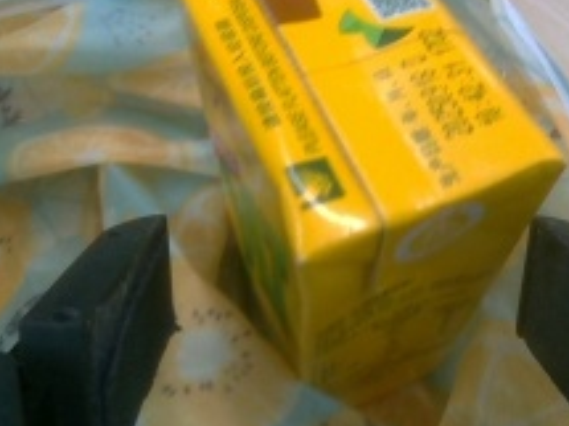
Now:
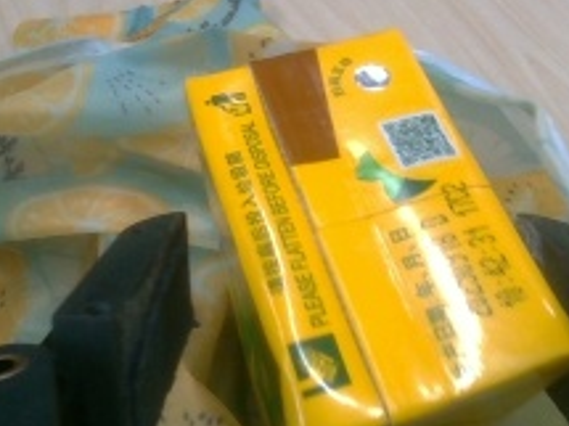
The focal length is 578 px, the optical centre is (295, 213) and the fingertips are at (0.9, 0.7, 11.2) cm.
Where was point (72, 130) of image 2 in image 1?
[68, 67]
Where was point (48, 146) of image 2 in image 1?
[43, 94]
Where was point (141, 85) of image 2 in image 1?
[132, 21]
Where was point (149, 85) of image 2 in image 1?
[140, 20]
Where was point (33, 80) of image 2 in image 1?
[26, 21]
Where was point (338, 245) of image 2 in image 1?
[325, 86]
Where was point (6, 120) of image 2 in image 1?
[4, 57]
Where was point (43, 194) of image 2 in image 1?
[42, 135]
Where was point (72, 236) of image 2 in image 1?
[72, 174]
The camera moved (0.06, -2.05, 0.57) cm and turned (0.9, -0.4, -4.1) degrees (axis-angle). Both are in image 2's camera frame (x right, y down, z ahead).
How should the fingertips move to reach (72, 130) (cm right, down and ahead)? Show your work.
Same point in image 1: (68, 67)
Lens distortion: small
Without the rotation = (68, 67) rotated by (-0.9, 0.4, 4.1) degrees = (84, 61)
Parallax in y = 61 - 130 = -69 px
Pixels from centre = 61 - 213 = -152 px
Depth = (focal length * move down - pixels from centre * move ahead) / parallax = (578 * (-2.05) - (-152) * 0.57) / (-69) = (-1184.9 - (-86.64)) / (-69) = -1098.26 / (-69) = 15.9 cm
Right of the camera = (x - centre x) * depth / focal length = (72 - 295) * 15.9 / 578 = -6.1 cm
Down from the camera = (y - centre y) * depth / focal length = (130 - 213) * 15.9 / 578 = -2.3 cm
Offset = (right, down, depth) - fingertips = (-6.1, -2.3, 15.9) - (0.9, 0.7, 11.2) = (-7.0, -3.0, 4.7) cm
Between the fingers? no
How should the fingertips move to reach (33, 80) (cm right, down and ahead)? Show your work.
Same point in image 1: (26, 21)
Lens distortion: small
Without the rotation = (26, 21) rotated by (-0.9, 0.4, 4.1) degrees = (46, 13)
Parallax in y = 13 - 80 = -67 px
Pixels from centre = 13 - 213 = -200 px
Depth = (focal length * move down - pixels from centre * move ahead) / parallax = (578 * (-2.05) - (-200) * 0.57) / (-67) = (-1184.9 - (-114)) / (-67) = -1070.9 / (-67) = 16.0 cm
Right of the camera = (x - centre x) * depth / focal length = (33 - 295) * 16.0 / 578 = -7.3 cm
Down from the camera = (y - centre y) * depth / focal length = (80 - 213) * 16.0 / 578 = -3.7 cm
Offset = (right, down, depth) - fingertips = (-7.3, -3.7, 16.0) - (0.9, 0.7, 11.2) = (-8.2, -4.4, 4.8) cm
Between the fingers? no
